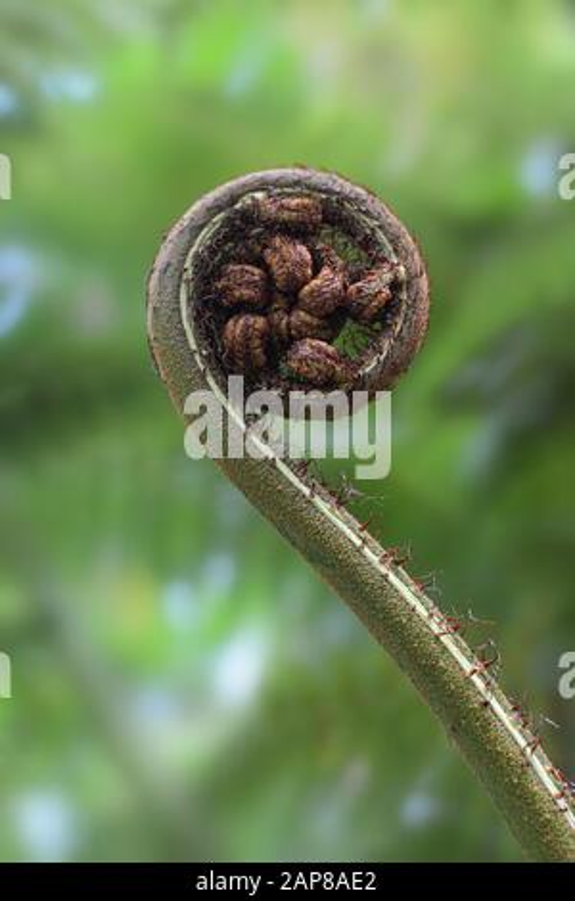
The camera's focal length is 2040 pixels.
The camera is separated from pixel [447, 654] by 0.399 meters.
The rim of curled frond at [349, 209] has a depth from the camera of 0.430 meters.
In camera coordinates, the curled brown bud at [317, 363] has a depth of 0.426 meters.
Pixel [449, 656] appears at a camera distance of 0.399 meters.
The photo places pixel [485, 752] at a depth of 0.402 meters.
